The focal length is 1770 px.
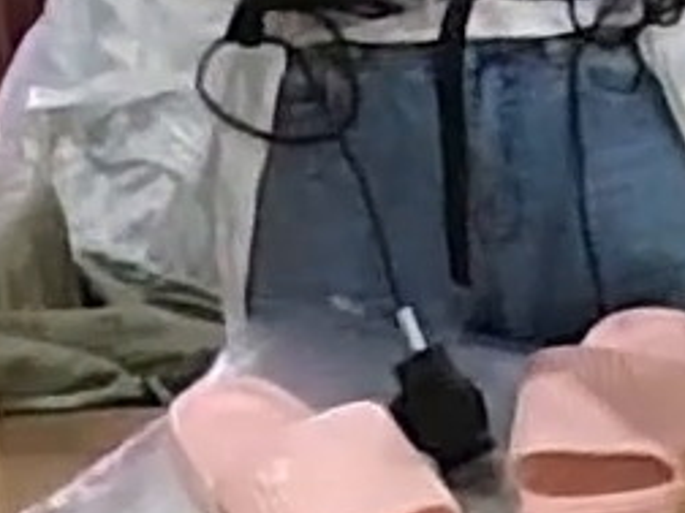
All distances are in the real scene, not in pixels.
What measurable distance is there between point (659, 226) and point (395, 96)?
21.1 centimetres

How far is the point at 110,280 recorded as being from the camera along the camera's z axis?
5.782 feet

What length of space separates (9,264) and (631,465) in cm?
61.6

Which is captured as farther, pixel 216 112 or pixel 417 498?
pixel 216 112

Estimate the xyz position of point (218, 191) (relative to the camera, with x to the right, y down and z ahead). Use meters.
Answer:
(-0.089, -0.047, 1.278)

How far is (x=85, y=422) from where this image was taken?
1330 mm

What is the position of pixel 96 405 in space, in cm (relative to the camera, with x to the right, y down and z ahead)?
(-18.6, 11.3, 133.8)

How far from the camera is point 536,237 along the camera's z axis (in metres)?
1.195

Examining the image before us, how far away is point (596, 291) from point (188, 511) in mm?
345

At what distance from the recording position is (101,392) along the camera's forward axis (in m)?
1.340

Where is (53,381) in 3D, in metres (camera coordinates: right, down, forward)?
(-0.219, 0.095, 1.340)

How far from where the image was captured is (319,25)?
1.182 meters

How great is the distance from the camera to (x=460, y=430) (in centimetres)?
105.6

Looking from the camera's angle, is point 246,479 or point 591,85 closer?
point 246,479

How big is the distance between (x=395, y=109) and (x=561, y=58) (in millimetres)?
115

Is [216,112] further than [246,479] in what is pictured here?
Yes

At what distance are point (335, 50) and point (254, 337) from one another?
8.89 inches

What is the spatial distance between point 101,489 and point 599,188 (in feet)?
1.296

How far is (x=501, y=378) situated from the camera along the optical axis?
1.165 metres

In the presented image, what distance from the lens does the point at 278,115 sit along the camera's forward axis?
4.079 ft

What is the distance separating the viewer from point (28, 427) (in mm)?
1324
